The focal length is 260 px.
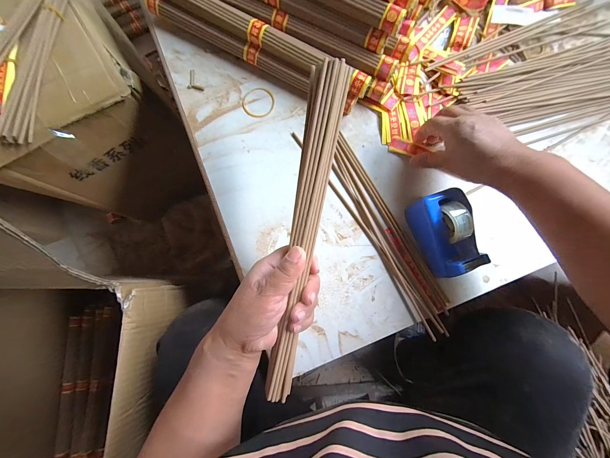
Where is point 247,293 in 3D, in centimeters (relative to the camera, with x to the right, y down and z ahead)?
(-5.0, 5.7, 22.8)

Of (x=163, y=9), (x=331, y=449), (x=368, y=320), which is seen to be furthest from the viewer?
(x=163, y=9)

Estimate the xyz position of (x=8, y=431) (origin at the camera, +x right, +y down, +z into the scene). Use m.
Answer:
(-0.584, 0.398, 0.508)

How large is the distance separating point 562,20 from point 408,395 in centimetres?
80.7

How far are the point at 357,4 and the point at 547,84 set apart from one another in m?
0.29

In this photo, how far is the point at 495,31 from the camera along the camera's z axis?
38.3cm

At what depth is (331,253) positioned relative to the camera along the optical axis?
33.5cm

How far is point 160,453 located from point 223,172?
0.984ft

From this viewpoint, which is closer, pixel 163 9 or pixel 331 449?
pixel 331 449

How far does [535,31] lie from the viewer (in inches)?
15.27

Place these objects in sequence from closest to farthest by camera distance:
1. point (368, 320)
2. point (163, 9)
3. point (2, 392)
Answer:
1. point (368, 320)
2. point (163, 9)
3. point (2, 392)

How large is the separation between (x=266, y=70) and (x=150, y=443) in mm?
446

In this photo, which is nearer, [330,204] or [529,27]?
[330,204]

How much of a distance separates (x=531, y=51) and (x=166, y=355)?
675 mm

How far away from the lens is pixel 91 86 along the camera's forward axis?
39.7 centimetres

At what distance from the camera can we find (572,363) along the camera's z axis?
316 millimetres

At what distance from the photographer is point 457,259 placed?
0.986ft

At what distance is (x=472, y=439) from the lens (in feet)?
0.68

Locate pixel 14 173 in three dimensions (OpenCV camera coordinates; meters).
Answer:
(-0.472, -0.090, 0.420)

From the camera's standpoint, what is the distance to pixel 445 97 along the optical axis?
36.9cm

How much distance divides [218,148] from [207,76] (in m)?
0.11

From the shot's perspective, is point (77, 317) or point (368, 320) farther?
point (77, 317)

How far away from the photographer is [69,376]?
0.58 m
